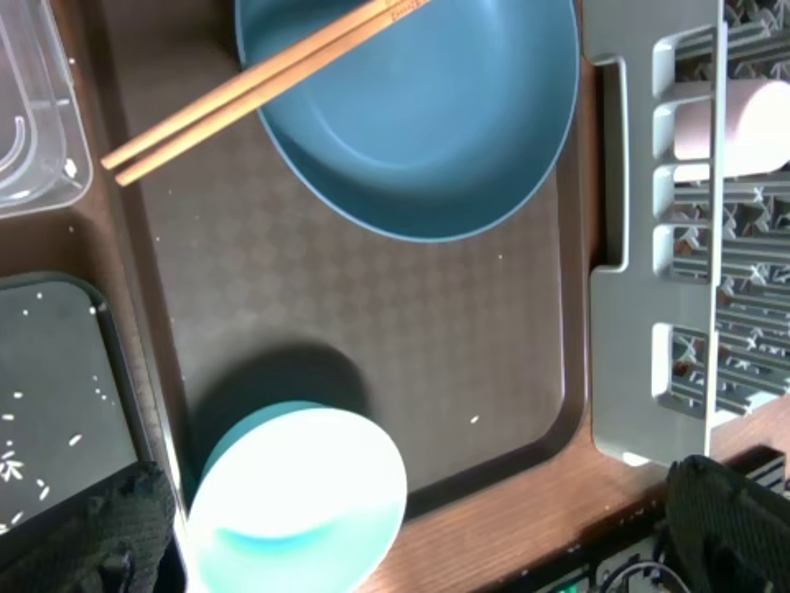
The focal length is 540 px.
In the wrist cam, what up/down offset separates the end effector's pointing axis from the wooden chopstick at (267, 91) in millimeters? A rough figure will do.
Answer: 50 mm up
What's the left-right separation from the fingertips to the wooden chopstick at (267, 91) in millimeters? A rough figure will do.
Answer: 64 mm left
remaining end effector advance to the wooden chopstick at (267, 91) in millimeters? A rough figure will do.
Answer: 178 mm
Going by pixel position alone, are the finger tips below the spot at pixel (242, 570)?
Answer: no
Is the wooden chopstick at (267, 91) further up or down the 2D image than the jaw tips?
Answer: up
